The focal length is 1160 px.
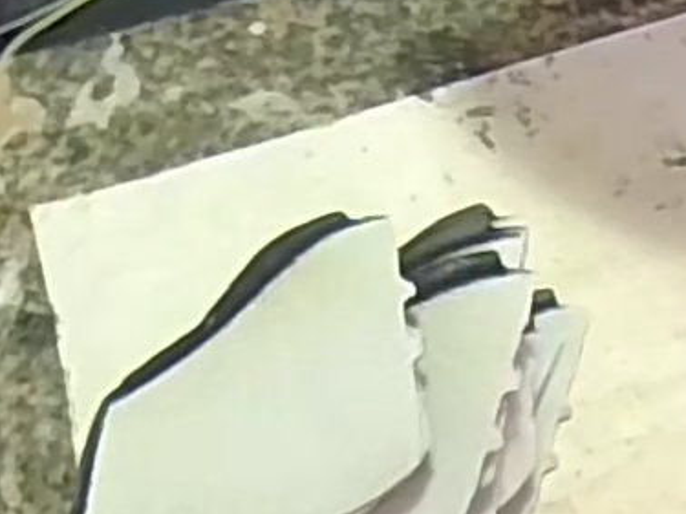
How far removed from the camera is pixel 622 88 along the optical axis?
327 mm

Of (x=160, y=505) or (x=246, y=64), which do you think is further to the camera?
(x=246, y=64)

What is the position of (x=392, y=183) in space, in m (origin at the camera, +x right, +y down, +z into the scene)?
(0.014, -0.020, 0.318)

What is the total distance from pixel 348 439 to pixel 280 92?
0.126 meters

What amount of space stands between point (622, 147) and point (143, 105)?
0.135 metres

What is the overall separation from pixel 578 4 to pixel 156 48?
124 mm

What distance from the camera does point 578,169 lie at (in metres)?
0.317

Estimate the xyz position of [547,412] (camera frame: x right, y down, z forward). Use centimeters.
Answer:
(5.1, 3.9, 28.8)

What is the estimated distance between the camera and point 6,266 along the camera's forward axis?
31.6cm

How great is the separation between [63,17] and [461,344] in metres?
0.186

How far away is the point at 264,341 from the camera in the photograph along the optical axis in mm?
250

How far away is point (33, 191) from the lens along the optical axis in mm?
324

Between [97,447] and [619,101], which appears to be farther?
[619,101]

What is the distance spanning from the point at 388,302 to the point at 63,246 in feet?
0.356

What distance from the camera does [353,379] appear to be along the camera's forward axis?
245mm

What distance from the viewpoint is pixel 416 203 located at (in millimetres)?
316

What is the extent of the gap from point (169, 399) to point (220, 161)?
0.096 m

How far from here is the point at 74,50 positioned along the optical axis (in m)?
0.342

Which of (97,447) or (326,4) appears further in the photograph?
(326,4)

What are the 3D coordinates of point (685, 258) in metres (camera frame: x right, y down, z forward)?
(0.091, 0.000, 0.304)

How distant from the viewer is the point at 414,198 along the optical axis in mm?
316
